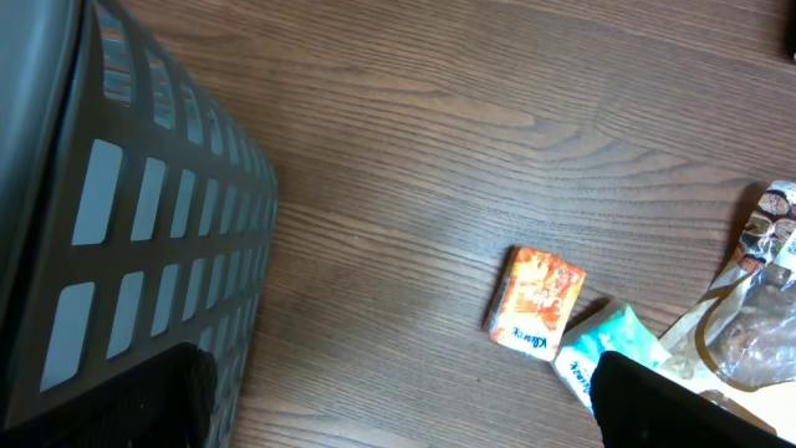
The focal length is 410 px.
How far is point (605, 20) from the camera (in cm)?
33.3
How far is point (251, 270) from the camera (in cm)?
28.5
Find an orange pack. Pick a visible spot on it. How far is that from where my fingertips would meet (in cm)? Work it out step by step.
Where the fingertips would meet: at (395, 368), depth ≈ 9.5 cm
Orange pack: at (542, 280), depth ≈ 30.5 cm
Forward = object depth - fingertip depth = 30.5 - 9.5 = 21.0 cm
Right of the fingertips ≈ 10.9 cm
Down from the fingertips ≈ 0.8 cm
Straight-line distance = √(forward² + right² + down²) = √(21.0² + 10.9² + 0.8²) = 23.7 cm
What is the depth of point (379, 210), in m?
0.335
